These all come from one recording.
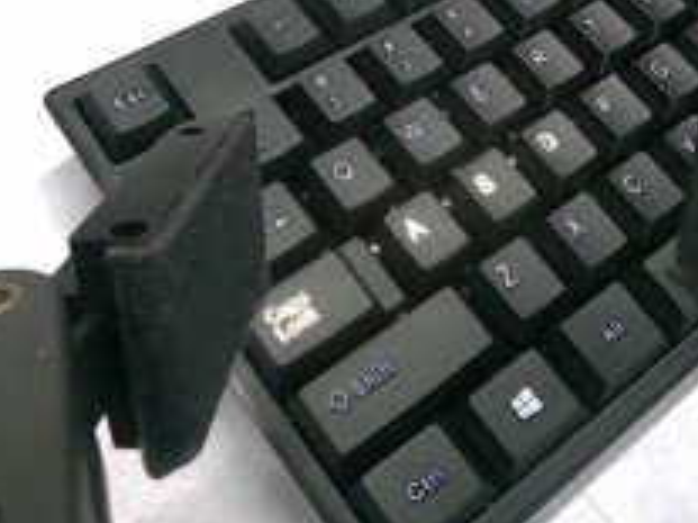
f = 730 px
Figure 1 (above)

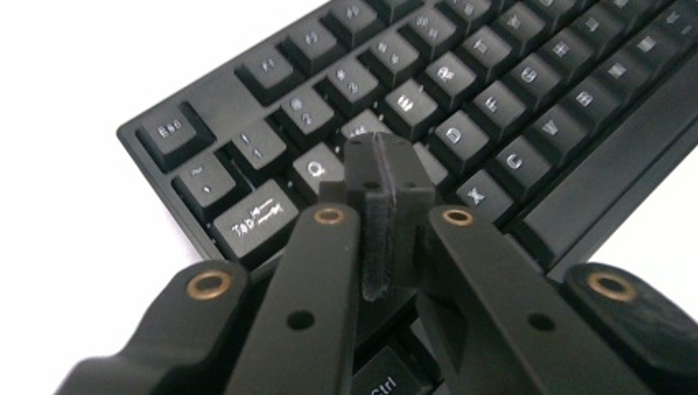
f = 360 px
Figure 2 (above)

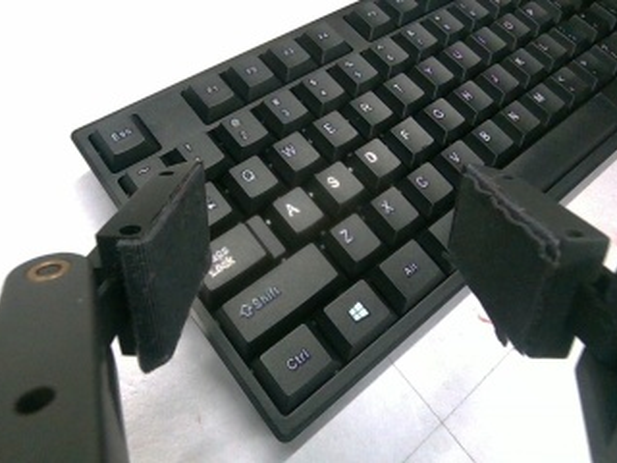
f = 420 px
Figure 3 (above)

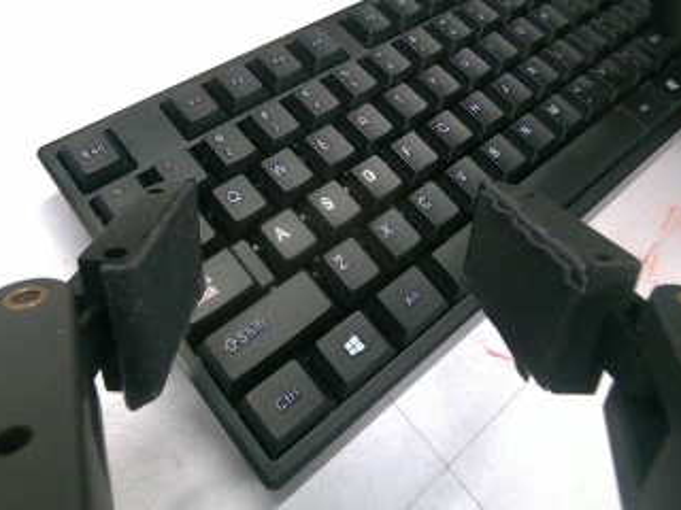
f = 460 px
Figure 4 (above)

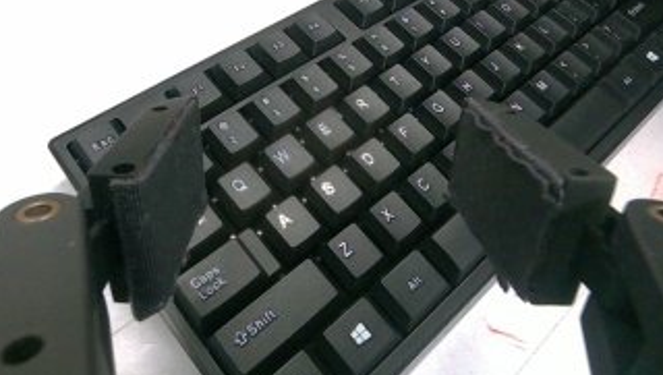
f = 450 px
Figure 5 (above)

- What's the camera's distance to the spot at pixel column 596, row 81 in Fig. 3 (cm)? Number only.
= 19.1
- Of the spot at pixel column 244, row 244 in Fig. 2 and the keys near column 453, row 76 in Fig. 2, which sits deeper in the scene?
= keys near column 453, row 76 in Fig. 2
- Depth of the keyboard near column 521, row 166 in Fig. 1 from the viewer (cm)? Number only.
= 16.0
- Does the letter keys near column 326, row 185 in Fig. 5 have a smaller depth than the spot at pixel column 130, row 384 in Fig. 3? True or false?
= false
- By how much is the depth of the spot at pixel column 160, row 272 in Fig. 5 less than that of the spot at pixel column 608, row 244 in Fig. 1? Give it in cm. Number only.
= 6.5
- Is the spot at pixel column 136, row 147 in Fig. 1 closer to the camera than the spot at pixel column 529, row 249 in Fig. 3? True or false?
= false
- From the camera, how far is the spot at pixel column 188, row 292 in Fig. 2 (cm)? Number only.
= 6.2
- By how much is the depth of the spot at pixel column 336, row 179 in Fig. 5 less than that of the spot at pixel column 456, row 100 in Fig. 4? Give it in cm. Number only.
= 3.4
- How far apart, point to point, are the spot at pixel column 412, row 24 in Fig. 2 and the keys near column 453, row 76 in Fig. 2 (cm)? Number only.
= 2.6
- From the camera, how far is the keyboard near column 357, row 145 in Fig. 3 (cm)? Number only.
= 16.2
